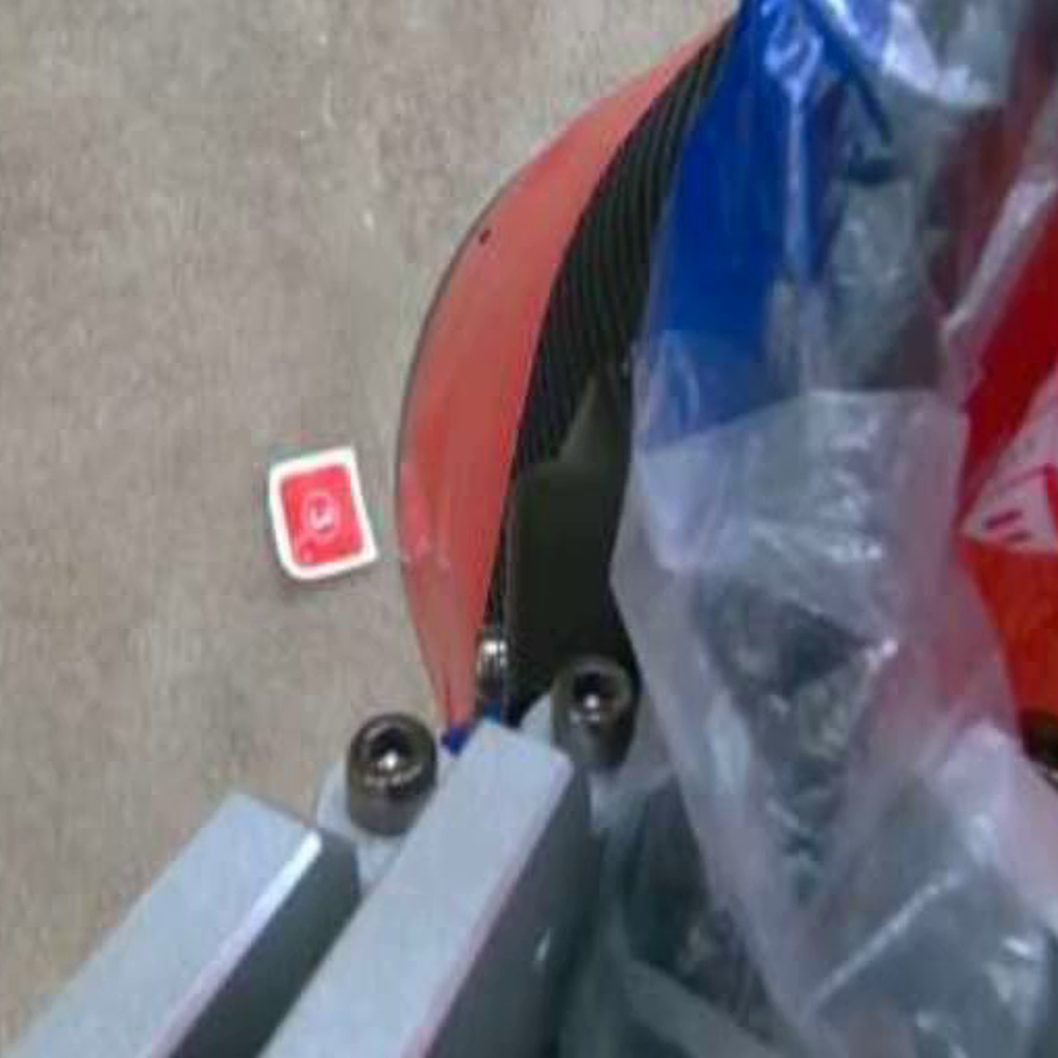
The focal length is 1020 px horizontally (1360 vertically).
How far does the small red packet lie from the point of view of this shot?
524 mm
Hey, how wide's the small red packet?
49 mm
